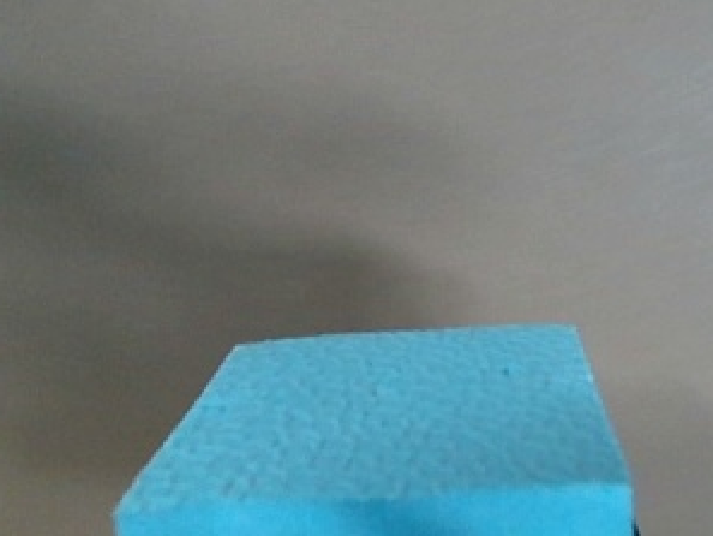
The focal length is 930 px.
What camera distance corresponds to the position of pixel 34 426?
259mm

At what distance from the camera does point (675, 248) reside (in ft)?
0.742

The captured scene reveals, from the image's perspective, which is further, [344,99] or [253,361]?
[344,99]

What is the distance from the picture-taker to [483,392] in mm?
132

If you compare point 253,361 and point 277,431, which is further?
point 253,361

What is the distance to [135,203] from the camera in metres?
0.248

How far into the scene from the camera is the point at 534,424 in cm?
12.0

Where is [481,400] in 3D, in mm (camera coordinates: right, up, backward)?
(17, -18, -130)

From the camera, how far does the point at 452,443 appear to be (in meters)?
0.117

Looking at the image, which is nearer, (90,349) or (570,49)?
(570,49)

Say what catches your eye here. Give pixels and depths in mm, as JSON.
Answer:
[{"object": "blue block", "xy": [385, 525], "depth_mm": 106}]

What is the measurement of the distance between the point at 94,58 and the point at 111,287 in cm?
5.9

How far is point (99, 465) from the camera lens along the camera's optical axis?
0.257m

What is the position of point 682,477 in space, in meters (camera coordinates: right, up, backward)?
(0.082, -0.053, -0.233)

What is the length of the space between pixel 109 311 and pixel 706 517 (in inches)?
6.34

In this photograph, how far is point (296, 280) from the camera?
24.3 cm

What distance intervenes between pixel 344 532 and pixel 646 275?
0.144 metres

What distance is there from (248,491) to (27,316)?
0.535 feet
